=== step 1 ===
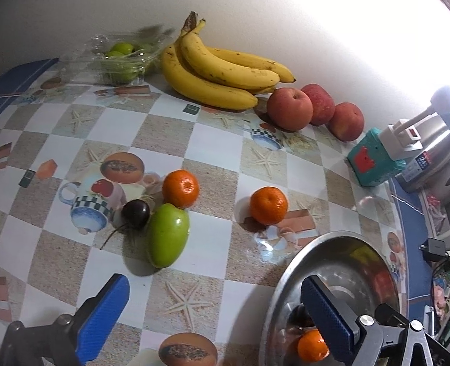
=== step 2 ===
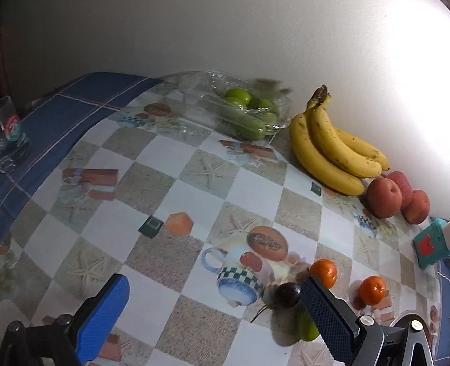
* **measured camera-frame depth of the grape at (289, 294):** 181 mm
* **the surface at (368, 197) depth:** 314 mm
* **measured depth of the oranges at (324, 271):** 192 mm
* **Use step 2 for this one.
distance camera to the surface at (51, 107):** 335 mm
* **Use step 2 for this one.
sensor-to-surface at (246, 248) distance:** 224 mm
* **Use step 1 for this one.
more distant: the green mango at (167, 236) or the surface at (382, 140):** The surface at (382, 140)
